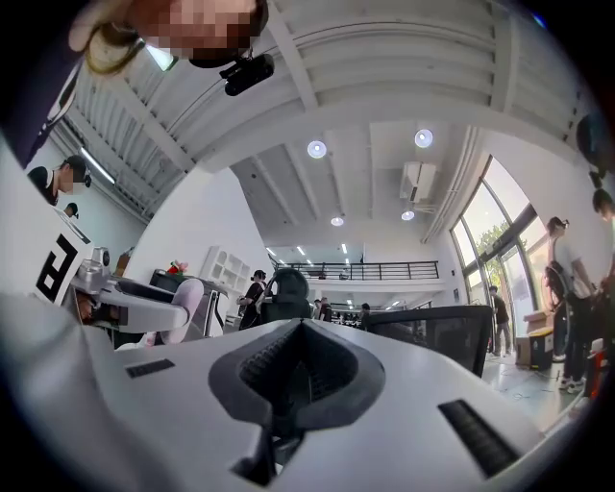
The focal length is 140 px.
Operator: Can you tell how far the spot at pixel (205, 185) is from the camera (meters)?
Robot: approximately 1.5 m
Operator: The spot at pixel (374, 131) — depth (meters)?
Robot: approximately 3.1 m
Operator: Which is the more faraway one, the spot at pixel (326, 187) or the spot at pixel (339, 159)?
Robot: the spot at pixel (326, 187)
Operator: is the spot at pixel (252, 132) closer than 0.8 m to the camera
Reply YES or NO.
Robot: NO
